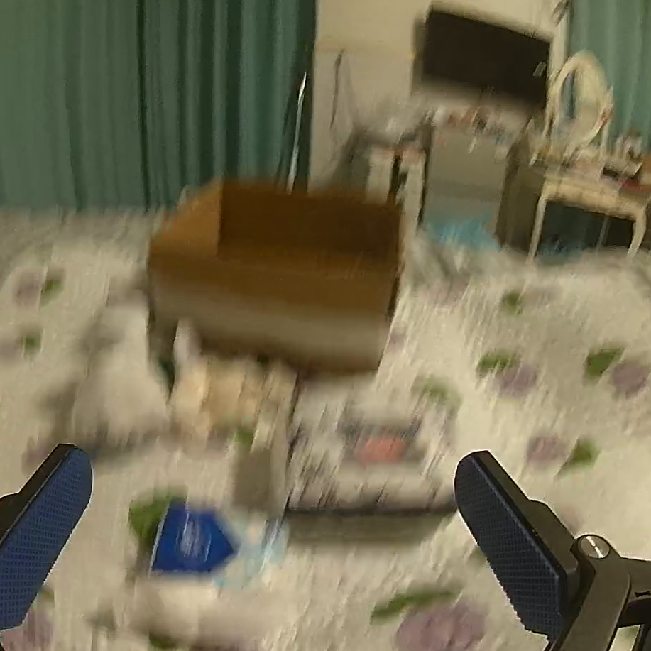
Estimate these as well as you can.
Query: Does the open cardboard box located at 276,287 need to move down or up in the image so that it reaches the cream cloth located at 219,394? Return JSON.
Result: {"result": "down"}
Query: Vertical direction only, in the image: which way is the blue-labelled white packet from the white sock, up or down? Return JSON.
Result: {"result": "down"}
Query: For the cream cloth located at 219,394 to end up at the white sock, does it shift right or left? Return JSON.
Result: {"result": "left"}
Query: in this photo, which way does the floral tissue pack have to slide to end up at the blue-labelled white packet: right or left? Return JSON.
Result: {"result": "left"}
